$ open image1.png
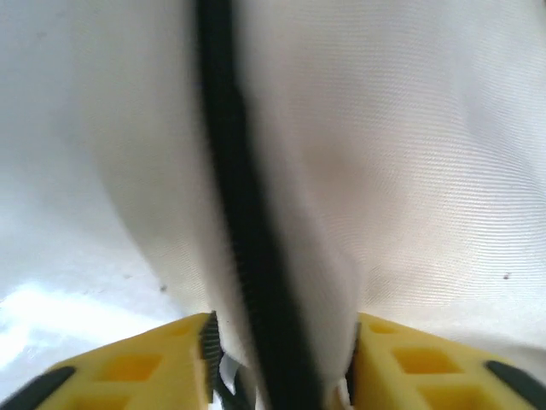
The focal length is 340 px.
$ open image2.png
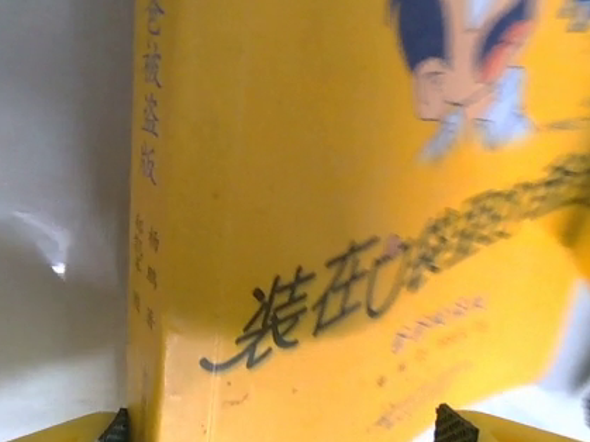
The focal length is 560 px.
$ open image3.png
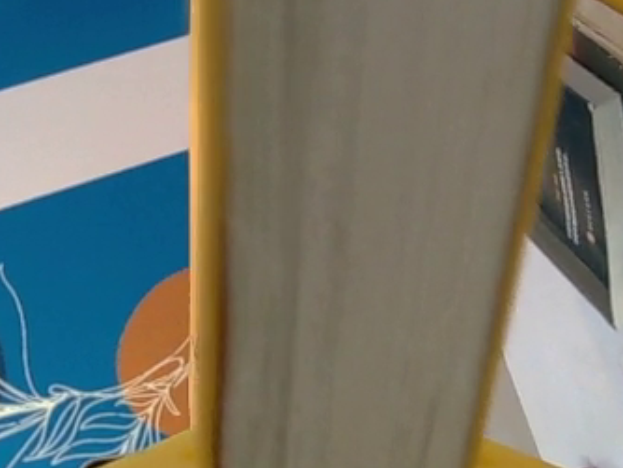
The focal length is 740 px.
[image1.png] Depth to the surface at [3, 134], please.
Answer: about 11.3 cm
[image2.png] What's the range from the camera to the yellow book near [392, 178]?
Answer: about 9.3 cm
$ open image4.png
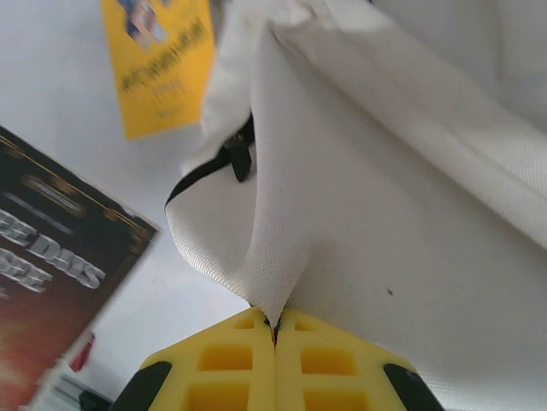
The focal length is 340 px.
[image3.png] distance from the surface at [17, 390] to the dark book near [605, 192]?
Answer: about 53.8 cm
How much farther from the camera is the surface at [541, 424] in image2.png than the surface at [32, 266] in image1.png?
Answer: 12.6 cm
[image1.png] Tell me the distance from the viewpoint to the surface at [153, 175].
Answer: about 13.4 cm
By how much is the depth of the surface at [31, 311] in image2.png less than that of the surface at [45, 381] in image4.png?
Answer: 11.4 cm
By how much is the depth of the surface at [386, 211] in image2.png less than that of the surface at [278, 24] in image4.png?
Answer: 11.4 cm
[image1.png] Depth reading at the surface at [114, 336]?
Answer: about 14.0 cm
